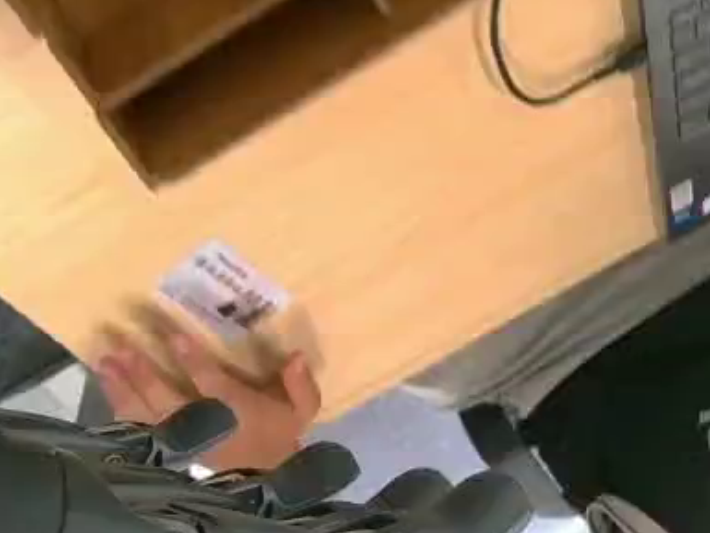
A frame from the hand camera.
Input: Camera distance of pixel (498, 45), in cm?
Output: 46.5 cm
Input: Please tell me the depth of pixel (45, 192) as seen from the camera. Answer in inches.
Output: 16.8 in
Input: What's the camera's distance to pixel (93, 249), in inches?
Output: 18.3 in
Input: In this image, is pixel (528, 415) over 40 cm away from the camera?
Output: yep
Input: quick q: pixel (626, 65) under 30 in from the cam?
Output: yep
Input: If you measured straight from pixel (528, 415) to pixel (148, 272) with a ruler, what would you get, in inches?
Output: 22.2 in
